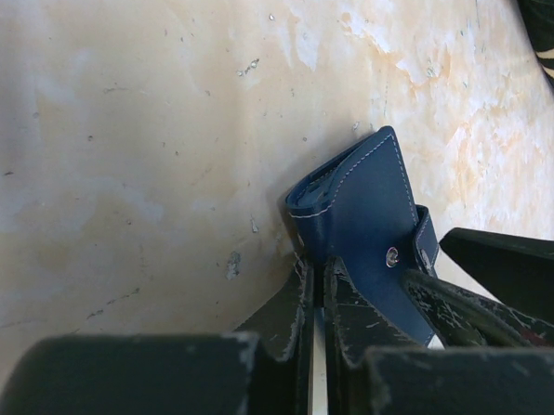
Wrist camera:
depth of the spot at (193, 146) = 120 millimetres
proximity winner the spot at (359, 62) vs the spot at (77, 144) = The spot at (77, 144)
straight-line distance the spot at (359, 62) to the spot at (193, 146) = 96 millimetres
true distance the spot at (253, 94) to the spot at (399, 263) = 94 millimetres
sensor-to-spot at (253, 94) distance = 135 millimetres
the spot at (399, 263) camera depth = 170 millimetres
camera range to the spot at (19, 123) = 90 millimetres
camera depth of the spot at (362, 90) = 179 millimetres
